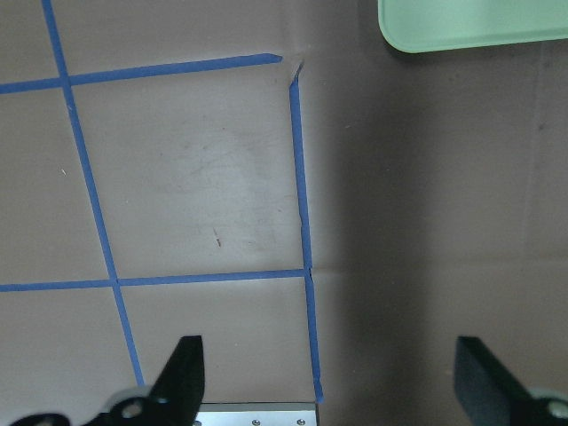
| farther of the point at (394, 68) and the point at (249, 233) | the point at (249, 233) |
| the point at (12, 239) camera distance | 50.5 centimeters |
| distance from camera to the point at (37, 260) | 51.3 centimeters |
